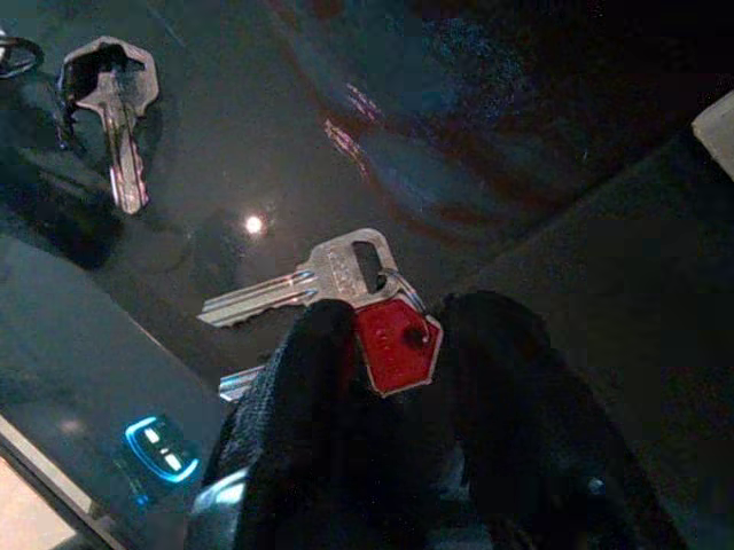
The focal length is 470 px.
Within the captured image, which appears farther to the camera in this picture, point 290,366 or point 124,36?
point 124,36

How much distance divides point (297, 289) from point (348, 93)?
0.182ft

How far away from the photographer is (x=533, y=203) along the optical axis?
116 millimetres

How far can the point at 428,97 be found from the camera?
12.4 cm

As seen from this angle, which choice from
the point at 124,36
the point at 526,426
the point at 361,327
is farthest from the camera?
the point at 124,36

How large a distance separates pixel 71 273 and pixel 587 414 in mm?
124

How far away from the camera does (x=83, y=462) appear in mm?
108

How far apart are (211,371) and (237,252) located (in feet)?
0.100

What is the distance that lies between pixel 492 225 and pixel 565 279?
0.86 inches

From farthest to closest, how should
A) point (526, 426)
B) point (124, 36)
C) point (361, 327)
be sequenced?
point (124, 36), point (361, 327), point (526, 426)

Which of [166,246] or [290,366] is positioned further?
[166,246]

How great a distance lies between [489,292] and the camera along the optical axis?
0.322 feet

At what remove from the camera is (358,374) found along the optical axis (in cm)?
10.0

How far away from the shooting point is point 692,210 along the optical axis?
0.366 feet

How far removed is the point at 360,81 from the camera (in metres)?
0.125

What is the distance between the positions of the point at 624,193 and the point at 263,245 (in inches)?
3.59

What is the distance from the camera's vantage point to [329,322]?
0.092m

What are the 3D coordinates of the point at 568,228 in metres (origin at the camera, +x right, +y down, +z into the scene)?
(0.049, -0.010, 0.114)

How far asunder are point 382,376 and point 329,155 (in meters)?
0.061

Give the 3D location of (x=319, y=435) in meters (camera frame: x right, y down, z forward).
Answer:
(-0.007, 0.023, 0.064)

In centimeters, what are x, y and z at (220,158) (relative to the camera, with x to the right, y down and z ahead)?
(-4.0, -3.0, 12.6)

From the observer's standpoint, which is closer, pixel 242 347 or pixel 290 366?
pixel 290 366

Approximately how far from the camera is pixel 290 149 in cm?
12.6
